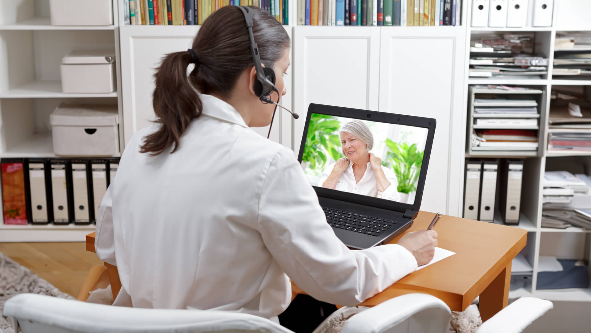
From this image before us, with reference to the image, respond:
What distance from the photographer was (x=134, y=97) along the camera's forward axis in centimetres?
260

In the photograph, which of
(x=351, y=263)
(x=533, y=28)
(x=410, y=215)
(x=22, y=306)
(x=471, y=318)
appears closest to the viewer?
(x=22, y=306)

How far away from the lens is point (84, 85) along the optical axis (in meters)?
2.58

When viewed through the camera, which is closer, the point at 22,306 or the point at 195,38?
the point at 22,306

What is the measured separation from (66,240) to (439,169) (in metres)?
1.94

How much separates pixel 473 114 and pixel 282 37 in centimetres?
164

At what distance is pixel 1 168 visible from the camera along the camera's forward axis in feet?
8.87

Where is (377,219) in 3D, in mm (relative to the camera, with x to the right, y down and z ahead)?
(205, 132, 1344)

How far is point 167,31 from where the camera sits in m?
2.51

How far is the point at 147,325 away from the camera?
0.63m

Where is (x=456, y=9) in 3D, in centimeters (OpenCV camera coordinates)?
(74, -72, 246)

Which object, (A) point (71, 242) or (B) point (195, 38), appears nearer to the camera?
(B) point (195, 38)

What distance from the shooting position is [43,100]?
3.02m

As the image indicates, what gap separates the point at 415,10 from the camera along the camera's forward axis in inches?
97.4

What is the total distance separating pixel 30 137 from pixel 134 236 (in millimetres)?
2396

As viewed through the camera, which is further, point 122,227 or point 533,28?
point 533,28

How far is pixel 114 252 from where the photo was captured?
1.16 m

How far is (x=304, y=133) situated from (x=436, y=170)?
49.5 inches

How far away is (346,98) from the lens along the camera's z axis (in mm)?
2559

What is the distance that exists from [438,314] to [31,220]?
2507mm

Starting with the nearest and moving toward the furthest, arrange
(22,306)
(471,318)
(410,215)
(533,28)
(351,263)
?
(22,306), (351,263), (410,215), (471,318), (533,28)

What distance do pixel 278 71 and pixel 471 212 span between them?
5.87 feet

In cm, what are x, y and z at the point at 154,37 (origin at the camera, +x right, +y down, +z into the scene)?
(-66, -60, 252)
